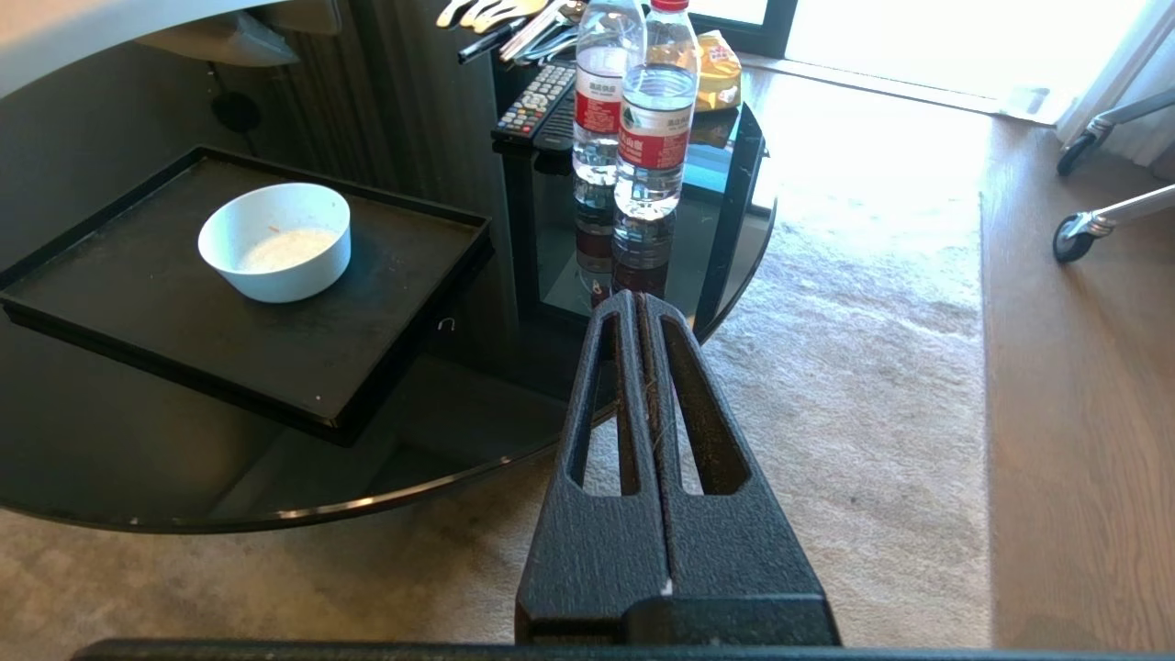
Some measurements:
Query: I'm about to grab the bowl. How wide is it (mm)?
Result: roughly 122 mm
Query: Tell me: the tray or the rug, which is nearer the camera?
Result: the tray
